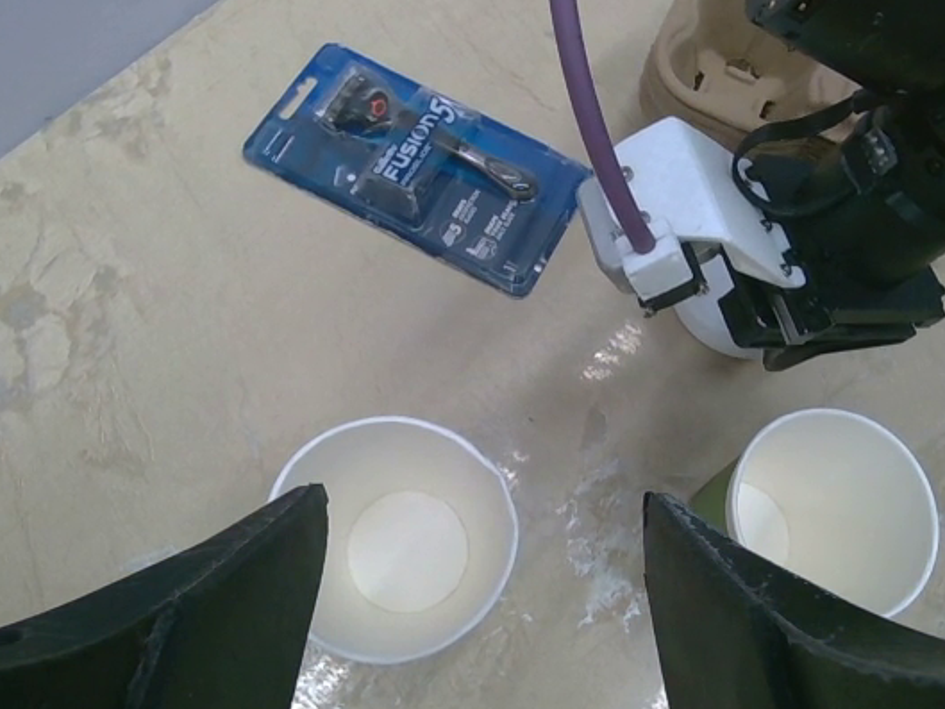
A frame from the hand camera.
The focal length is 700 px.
<question>Robot self-check: advance 50 cm in gripper direction; still short of the blue razor pack at 356,134? (yes/no)</question>
<answer>no</answer>
<question>Robot self-check: advance 5 cm in gripper direction; still short of the cup at 424,518? (yes/no)</question>
<answer>yes</answer>
<question>how much to nudge the hand left or right for the cup at 424,518
Use cm.</question>
<answer>left 4.0</answer>
<question>how far is the blue razor pack at 356,134 off the gripper centerline, left or right? Use cm.</question>
<answer>left 9.1</answer>
